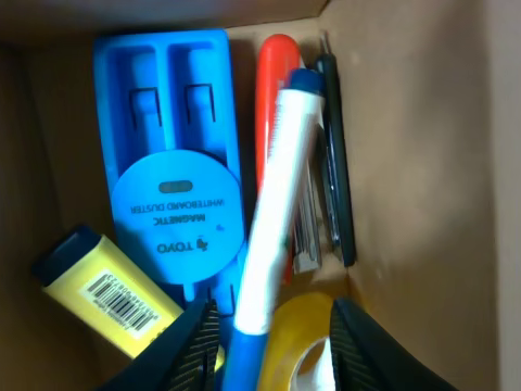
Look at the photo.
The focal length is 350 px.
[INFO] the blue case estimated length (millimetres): 106
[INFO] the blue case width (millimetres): 50
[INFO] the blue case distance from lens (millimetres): 135
